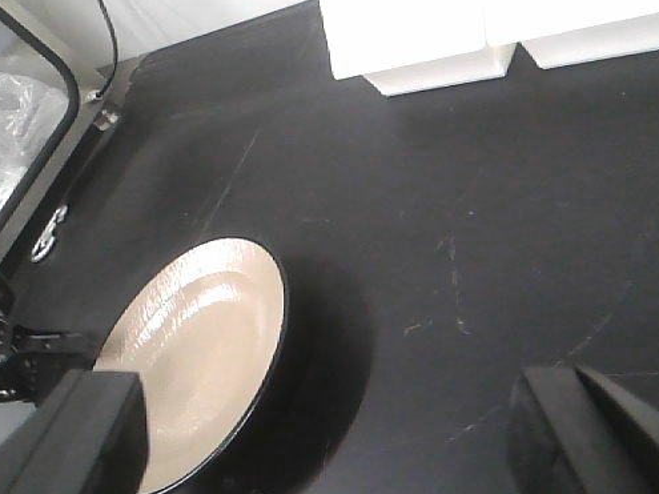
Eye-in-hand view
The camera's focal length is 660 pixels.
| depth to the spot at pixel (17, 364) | 533 millimeters. |
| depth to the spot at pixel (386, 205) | 542 millimeters. |
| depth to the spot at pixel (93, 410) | 101 millimeters. |
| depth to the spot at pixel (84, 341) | 602 millimeters. |
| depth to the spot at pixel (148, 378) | 543 millimeters. |
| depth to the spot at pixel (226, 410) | 471 millimeters. |
